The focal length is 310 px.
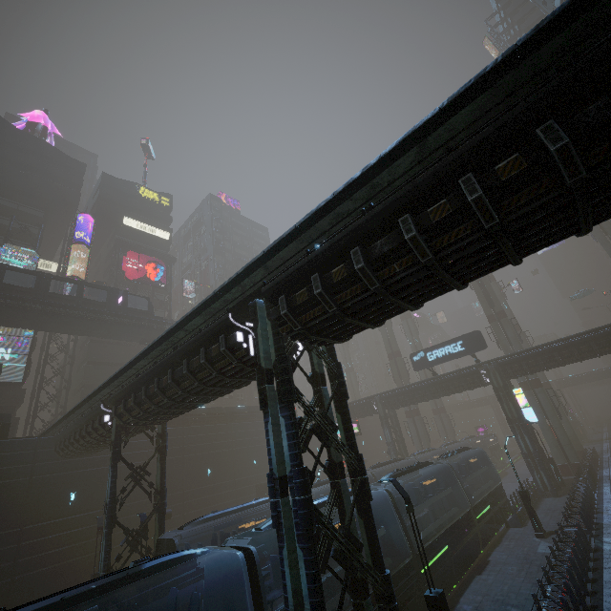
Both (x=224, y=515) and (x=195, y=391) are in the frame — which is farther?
(x=224, y=515)

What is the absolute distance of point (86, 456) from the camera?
2609 cm

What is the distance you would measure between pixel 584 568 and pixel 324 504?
11.8m

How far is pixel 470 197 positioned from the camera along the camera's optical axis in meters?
5.75

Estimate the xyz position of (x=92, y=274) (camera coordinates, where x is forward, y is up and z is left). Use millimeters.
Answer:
(54281, 5513, 37912)

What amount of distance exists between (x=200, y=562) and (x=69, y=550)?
1742cm

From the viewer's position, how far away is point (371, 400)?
1542 inches

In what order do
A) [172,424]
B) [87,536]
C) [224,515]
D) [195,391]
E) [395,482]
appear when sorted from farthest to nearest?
[172,424]
[87,536]
[224,515]
[195,391]
[395,482]

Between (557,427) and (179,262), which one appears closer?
(557,427)

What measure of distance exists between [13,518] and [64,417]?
8.80 m

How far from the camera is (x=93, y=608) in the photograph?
7.62 m

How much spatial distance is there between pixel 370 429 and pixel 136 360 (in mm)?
51719

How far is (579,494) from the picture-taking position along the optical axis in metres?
23.3

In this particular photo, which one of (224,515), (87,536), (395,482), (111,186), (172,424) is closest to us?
(395,482)

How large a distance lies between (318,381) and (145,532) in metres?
14.7

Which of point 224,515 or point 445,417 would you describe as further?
point 445,417

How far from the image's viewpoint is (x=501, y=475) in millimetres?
46625

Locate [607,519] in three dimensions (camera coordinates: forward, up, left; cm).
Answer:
(1930, -1354, -1909)

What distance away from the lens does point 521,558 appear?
16.5 metres

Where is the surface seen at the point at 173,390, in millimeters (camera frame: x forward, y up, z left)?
(13195, -3691, 5711)

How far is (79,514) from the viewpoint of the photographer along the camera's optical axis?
2447cm

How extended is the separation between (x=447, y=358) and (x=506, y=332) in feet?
44.0

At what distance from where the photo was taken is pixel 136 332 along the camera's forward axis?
35.9 meters
